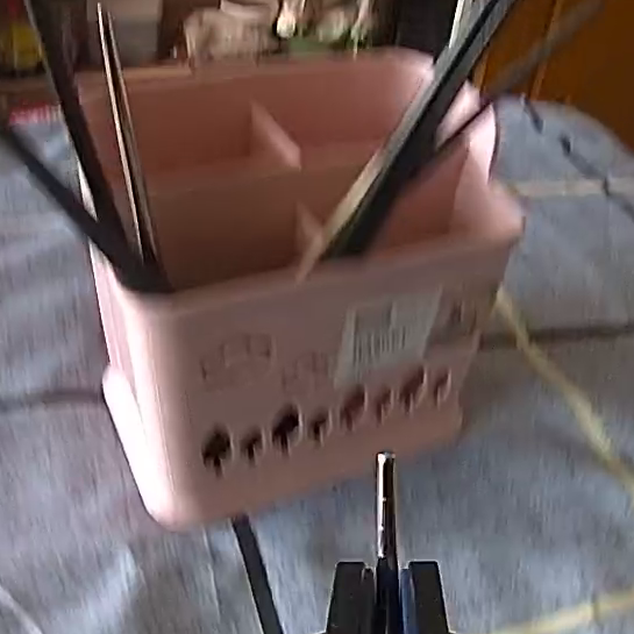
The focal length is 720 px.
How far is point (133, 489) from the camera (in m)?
0.278
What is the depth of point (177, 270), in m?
0.231
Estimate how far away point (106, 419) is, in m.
0.299
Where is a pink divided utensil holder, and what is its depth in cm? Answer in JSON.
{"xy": [255, 384], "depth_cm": 24.1}
